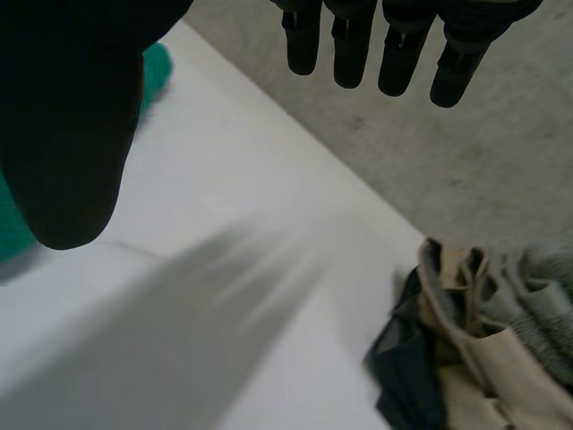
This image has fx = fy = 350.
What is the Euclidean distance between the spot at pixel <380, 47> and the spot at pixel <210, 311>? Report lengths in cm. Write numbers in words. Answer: fifty-five centimetres
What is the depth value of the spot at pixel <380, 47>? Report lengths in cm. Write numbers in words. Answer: sixty centimetres
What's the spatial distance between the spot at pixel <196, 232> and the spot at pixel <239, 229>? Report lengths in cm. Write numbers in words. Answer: five centimetres
